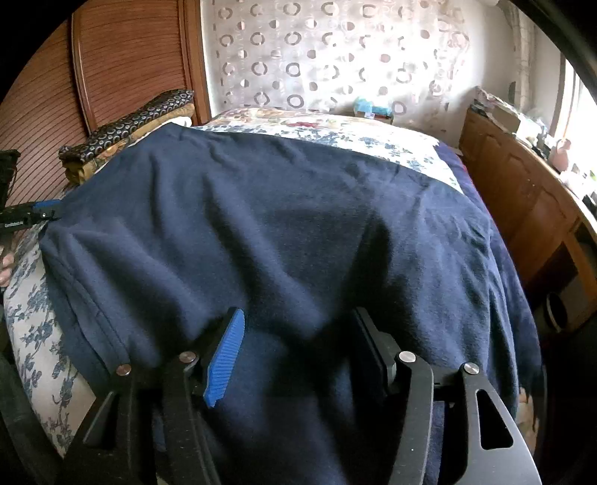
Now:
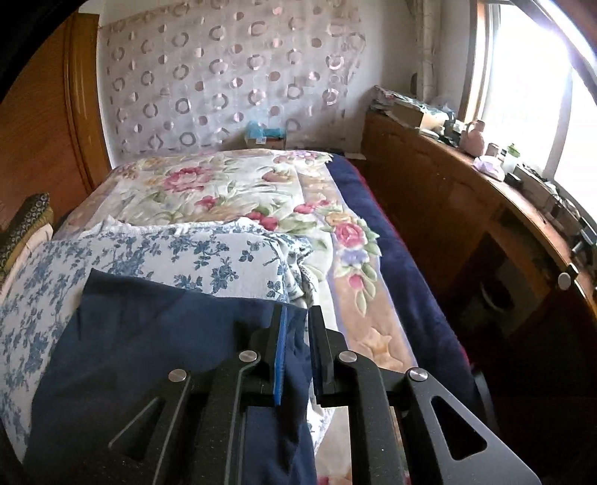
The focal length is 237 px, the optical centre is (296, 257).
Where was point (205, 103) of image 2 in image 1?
[316, 70]
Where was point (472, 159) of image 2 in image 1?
[559, 173]
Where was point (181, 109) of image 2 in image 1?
[291, 72]
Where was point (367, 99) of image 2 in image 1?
[469, 97]
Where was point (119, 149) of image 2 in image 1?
[222, 100]
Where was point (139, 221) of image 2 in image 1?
hidden
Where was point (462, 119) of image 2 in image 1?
[552, 135]
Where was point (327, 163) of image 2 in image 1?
[434, 146]
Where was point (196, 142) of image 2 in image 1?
[304, 105]
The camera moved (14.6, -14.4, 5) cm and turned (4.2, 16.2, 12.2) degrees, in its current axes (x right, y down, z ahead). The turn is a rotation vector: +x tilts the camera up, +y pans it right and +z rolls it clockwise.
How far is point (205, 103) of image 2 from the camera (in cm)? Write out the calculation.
Same point in image 1: (316, 70)
Lens distortion: too large to triangulate
Estimated depth ≈ 146.7 cm
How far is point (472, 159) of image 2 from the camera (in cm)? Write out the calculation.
Same point in image 1: (559, 173)
Lens distortion: too large to triangulate
Estimated depth ≈ 97.4 cm
